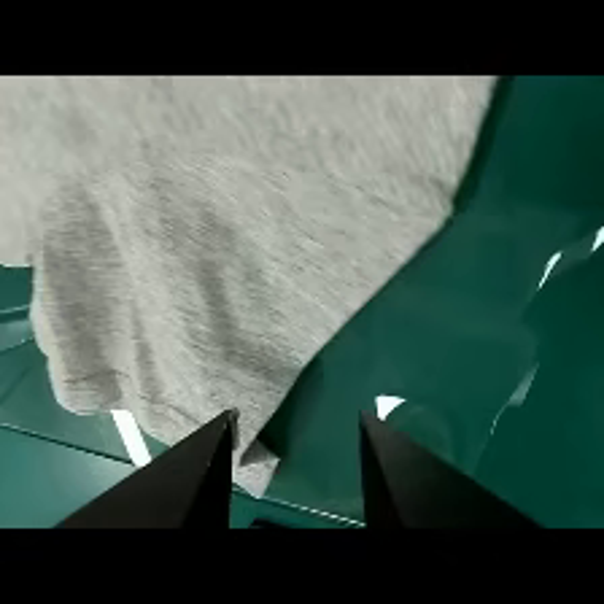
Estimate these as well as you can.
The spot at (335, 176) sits 230mm from the camera.
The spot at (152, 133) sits 256mm from the camera.
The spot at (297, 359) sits 285mm from the camera.
